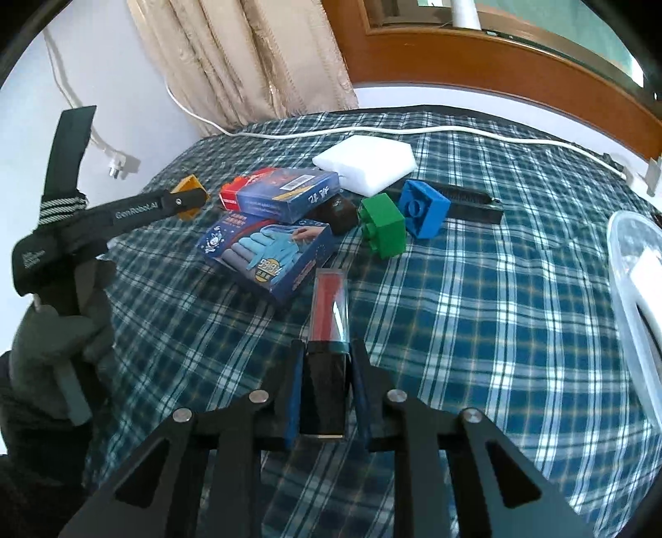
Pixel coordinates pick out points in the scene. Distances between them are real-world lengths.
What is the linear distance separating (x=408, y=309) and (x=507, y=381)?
73 mm

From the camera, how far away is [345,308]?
0.415ft

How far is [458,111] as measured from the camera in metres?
0.326

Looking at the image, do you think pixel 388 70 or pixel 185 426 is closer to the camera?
pixel 185 426

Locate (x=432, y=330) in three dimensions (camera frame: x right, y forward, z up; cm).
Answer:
(6.0, 13.2, -2.7)

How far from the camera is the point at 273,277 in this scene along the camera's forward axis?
0.147m

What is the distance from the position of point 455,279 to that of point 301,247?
0.100 meters

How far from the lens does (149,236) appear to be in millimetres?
283

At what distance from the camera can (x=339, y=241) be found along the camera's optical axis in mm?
190

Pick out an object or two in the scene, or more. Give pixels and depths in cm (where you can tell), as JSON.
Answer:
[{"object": "black comb", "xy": [472, 199], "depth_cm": 17.1}, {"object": "green brick", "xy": [383, 228], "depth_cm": 15.0}, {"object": "clear plastic container", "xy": [633, 269]}, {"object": "white sponge", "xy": [368, 164], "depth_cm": 18.8}, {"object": "glove box", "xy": [269, 253], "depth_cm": 15.9}, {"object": "red-blue card box", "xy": [281, 193], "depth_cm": 17.0}]

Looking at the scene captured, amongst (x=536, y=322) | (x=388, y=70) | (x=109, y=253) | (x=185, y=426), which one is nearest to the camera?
(x=185, y=426)

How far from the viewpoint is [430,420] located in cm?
6.4

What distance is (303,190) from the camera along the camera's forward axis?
0.552 ft

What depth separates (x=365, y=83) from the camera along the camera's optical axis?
0.366 meters

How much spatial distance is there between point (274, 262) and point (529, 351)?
16.2cm

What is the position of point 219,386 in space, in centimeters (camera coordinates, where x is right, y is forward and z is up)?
(-6.6, 13.9, -6.4)

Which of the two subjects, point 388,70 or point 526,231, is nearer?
point 526,231

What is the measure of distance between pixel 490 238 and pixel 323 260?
0.412 feet
